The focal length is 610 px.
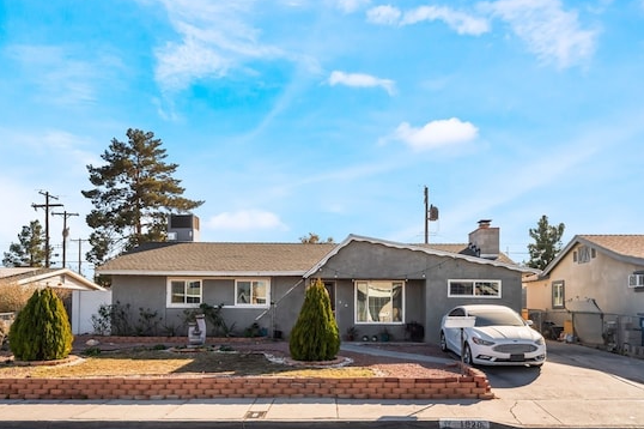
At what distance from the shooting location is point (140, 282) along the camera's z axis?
21.3m

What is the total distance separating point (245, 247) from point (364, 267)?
6.95 m

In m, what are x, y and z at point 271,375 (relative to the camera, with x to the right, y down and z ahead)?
(-1.02, 3.24, 12.15)

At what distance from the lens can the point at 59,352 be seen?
14203 mm

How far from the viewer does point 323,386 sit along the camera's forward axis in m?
11.0

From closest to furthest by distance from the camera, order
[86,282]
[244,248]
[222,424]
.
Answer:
[222,424] → [244,248] → [86,282]

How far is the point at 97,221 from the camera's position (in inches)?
1469

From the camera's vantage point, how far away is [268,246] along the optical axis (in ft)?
83.4

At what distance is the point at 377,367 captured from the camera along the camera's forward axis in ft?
44.9

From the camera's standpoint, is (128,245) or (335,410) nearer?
(335,410)

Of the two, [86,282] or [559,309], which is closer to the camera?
[559,309]

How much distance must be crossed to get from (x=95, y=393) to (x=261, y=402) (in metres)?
3.09

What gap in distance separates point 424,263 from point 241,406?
10562 mm

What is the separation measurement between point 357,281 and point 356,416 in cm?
1084

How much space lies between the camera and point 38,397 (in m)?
11.0

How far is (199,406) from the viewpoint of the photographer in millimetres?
10327

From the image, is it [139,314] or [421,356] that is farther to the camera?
[139,314]

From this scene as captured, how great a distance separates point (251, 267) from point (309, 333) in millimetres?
7670

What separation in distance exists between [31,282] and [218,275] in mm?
10030

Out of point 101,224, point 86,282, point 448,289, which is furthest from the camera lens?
point 101,224

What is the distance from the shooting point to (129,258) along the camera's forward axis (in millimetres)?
22445

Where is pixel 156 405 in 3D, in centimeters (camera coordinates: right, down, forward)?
(-287, 331, 1047)

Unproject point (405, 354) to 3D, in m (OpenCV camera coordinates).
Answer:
(2.26, 3.79, 16.43)
